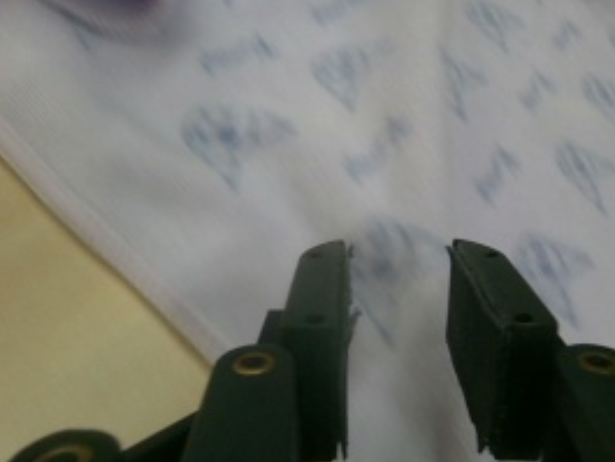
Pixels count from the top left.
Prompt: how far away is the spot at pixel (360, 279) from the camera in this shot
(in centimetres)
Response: 12.6 cm

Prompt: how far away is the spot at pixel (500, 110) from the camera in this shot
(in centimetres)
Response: 19.1 cm

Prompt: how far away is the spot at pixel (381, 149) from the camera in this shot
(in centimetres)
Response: 15.7 cm

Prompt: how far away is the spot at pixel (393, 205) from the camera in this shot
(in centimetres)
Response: 14.0 cm

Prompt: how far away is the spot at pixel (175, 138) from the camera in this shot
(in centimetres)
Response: 13.0 cm

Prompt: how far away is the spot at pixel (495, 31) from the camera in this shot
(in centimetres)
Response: 21.6 cm

